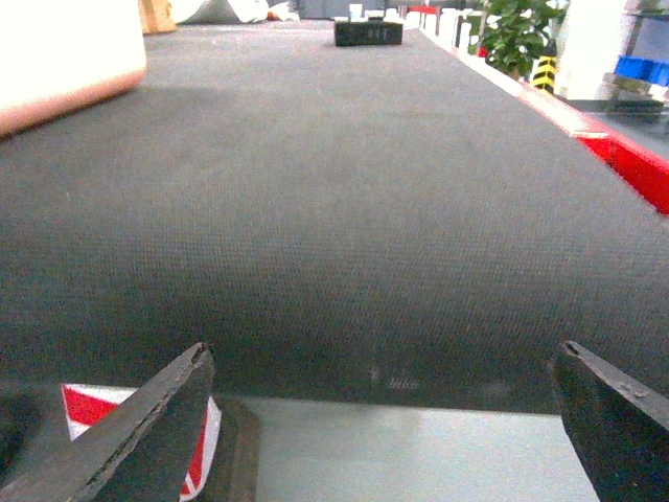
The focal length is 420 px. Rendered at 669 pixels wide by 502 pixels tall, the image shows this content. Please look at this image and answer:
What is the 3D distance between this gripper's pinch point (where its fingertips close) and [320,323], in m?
0.059

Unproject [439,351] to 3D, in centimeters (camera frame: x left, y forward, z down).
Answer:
(-3.7, 15.7, 3.4)

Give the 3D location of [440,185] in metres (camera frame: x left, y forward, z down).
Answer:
(-0.050, 0.210, -0.038)

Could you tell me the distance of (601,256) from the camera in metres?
0.165

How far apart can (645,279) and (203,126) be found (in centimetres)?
27.9

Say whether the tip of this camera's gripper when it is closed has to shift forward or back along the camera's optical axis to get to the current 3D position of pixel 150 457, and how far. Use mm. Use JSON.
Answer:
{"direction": "back", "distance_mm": 25}

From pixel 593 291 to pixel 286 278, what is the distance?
0.381 ft

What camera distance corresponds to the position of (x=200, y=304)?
0.528 feet

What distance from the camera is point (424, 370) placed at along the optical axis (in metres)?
0.160

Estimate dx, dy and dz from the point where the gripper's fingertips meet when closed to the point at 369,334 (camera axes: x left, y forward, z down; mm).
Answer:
(-2, 56, 4)

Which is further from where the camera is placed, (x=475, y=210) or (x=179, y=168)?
(x=179, y=168)

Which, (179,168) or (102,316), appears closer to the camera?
(102,316)

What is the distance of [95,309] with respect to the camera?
16.5 centimetres

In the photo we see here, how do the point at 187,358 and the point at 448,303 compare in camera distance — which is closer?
the point at 187,358

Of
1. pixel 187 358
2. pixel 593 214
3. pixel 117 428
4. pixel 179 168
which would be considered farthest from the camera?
pixel 179 168

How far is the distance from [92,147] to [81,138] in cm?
2.3

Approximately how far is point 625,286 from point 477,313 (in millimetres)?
58

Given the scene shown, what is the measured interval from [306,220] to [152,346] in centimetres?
8.0

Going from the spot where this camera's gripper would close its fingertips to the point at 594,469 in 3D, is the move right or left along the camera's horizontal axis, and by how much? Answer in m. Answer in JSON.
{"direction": "right", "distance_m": 0.044}

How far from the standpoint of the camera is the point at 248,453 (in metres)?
0.933

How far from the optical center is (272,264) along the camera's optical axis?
6.50 inches

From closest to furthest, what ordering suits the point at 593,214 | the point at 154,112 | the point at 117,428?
the point at 117,428, the point at 593,214, the point at 154,112

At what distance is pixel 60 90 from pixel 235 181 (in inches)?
7.26

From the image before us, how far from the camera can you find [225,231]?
17.7 centimetres

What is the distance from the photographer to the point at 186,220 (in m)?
0.183

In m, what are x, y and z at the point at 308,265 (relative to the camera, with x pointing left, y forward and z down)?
(0.012, 0.164, 0.002)

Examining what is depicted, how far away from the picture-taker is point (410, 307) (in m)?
0.157
